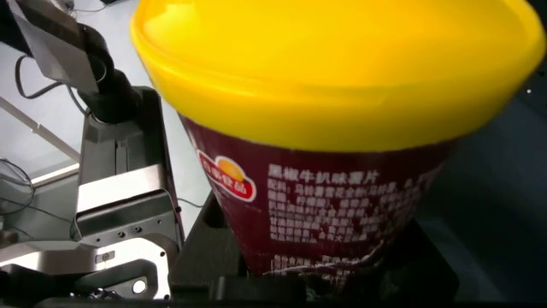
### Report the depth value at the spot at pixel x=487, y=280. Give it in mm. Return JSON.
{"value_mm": 226}

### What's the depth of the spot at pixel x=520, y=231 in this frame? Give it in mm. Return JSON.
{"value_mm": 244}

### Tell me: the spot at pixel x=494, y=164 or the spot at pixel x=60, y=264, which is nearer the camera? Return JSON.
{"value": "spot at pixel x=494, y=164"}

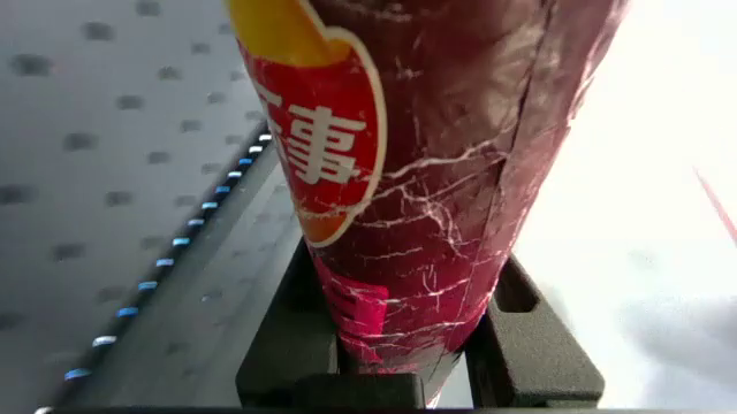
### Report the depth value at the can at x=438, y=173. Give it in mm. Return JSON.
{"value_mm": 45}

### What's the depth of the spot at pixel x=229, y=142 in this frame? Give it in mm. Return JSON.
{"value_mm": 199}

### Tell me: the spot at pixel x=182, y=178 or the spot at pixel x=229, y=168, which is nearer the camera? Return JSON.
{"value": "spot at pixel x=182, y=178"}

